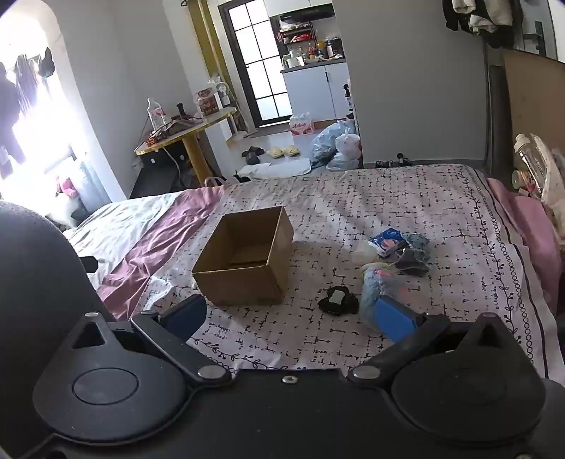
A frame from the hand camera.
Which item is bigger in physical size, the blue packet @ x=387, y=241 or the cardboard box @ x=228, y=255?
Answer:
the cardboard box
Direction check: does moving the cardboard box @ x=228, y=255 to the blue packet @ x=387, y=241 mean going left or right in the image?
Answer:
right
